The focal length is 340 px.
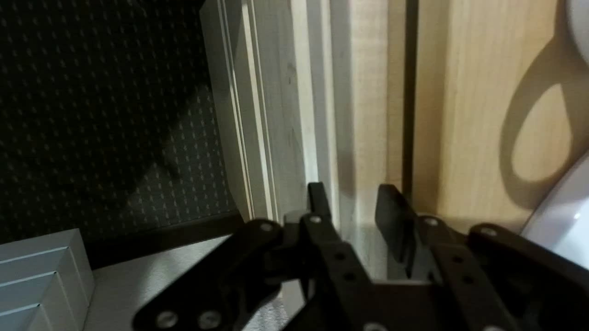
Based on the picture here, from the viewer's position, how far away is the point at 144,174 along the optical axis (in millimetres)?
779

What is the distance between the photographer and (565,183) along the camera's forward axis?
15.1 cm

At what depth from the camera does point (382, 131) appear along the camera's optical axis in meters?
0.158

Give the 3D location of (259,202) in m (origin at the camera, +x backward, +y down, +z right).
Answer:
(-0.427, 0.045, -0.045)

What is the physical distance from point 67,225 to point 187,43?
48.8cm

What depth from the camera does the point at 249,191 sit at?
48.4 centimetres

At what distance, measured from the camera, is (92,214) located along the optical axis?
0.770m

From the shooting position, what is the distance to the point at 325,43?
16.6cm

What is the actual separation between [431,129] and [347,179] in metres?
0.052

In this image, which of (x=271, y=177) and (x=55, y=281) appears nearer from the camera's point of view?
(x=271, y=177)

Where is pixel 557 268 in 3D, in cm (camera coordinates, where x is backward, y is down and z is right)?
(-10.3, 3.1, 8.0)

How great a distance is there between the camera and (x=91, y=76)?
27.29 inches

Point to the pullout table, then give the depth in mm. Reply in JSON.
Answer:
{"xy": [370, 115], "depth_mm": 154}

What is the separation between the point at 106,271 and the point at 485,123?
78.6cm

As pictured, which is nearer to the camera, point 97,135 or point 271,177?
point 271,177

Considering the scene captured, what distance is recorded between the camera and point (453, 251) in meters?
0.103

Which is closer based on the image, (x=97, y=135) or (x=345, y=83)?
(x=345, y=83)

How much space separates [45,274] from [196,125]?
40.6cm

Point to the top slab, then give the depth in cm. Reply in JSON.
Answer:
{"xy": [469, 115], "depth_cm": 12.8}
